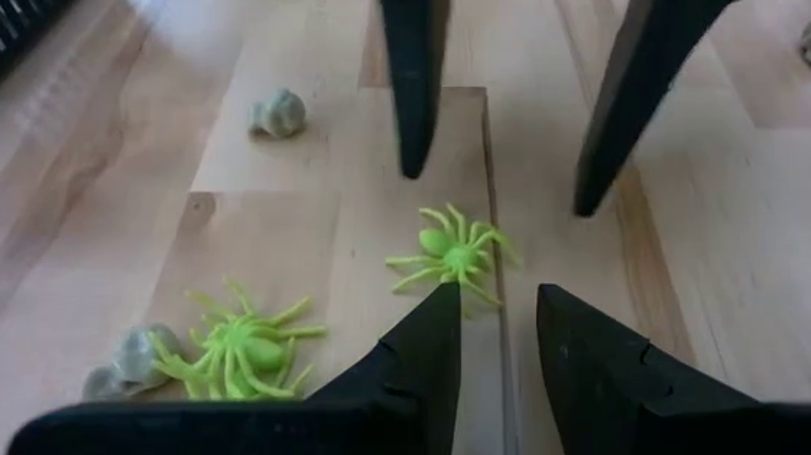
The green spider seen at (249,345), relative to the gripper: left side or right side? left
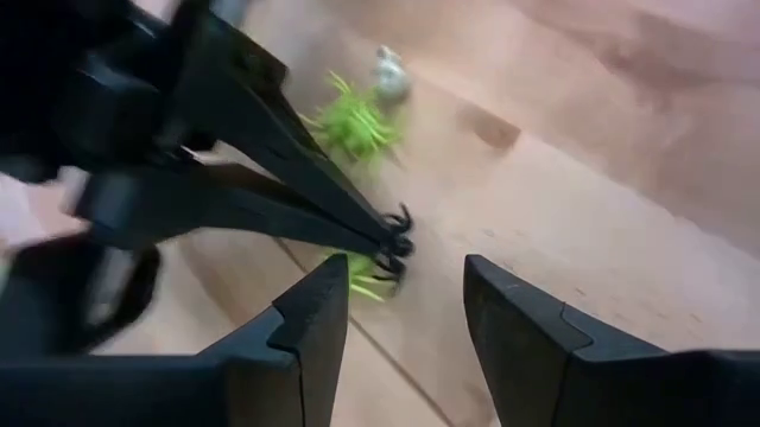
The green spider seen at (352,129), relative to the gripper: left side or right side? left
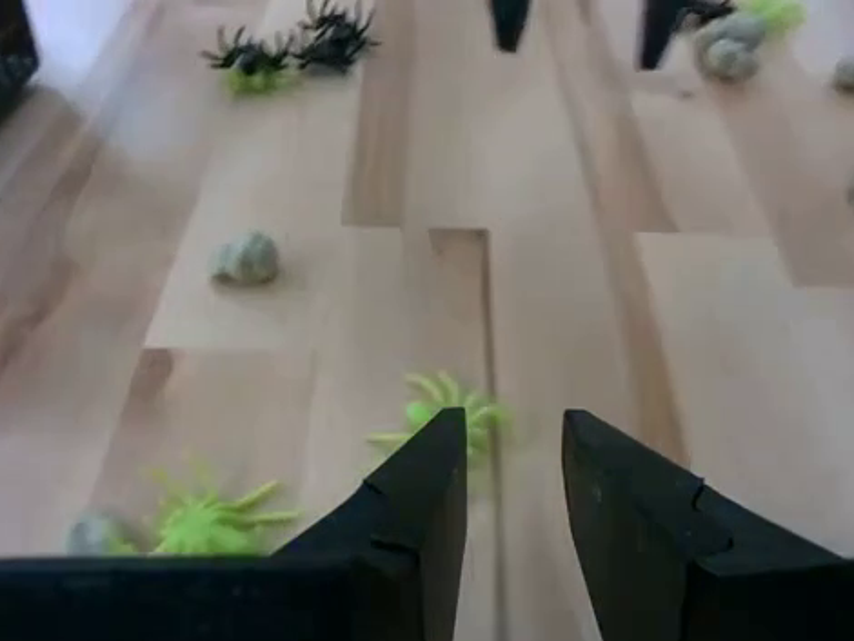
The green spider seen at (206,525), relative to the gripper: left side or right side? left
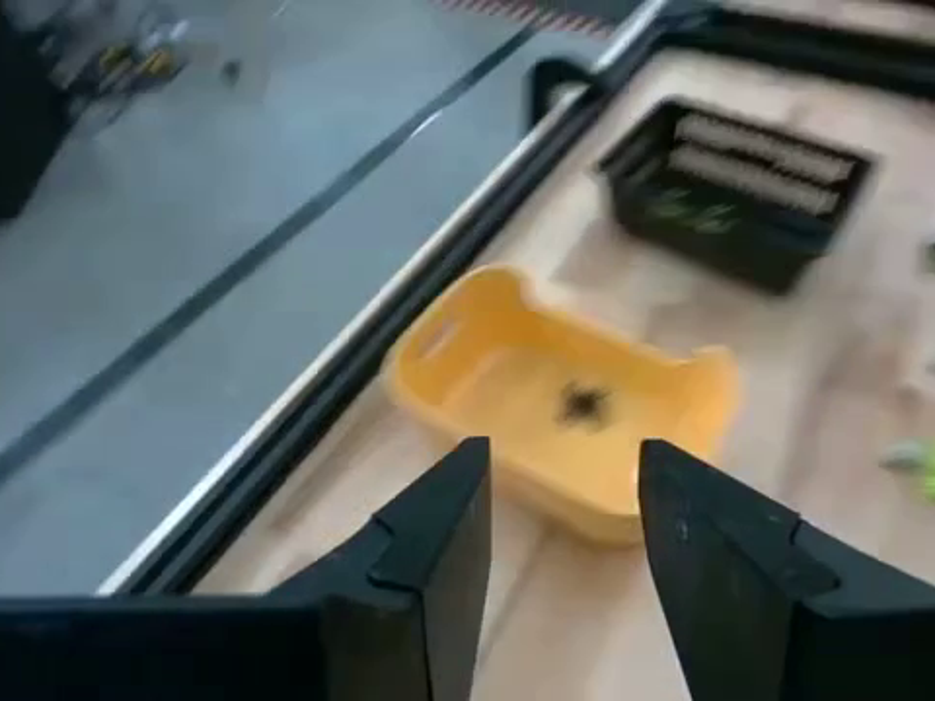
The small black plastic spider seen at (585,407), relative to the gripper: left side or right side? right
